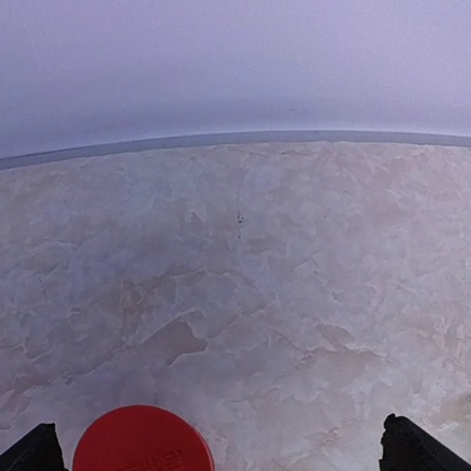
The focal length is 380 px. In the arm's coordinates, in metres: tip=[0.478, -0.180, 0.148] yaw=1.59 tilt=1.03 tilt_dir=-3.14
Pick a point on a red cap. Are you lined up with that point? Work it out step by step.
Red cap: at (143, 462)
Where the gripper would land if lowered straight down: (218, 464)
Offset right in the picture ≈ -0.027 m
Offset up in the picture ≈ -0.003 m
Picture right, in the arm's axes = (cos(yaw), sin(yaw)) = (cos(1.59), sin(1.59)) = (-0.019, 1.000)
Picture up, in the arm's axes = (-sin(yaw), cos(yaw)) = (-1.000, -0.019)
Move = offset right × picture right + offset up × picture up = -0.027 × (-0.019, 1.000) + (-0.003) × (-1.000, -0.019) = (0.004, -0.027) m
New position = tip + move = (0.478, -0.180) + (0.004, -0.027) = (0.482, -0.207) m
Distance to move = √(0.004² + (-0.027)²) = 0.027 m
Lined up (within 0.02 m)? 0.027 ≥ 0.02, so no
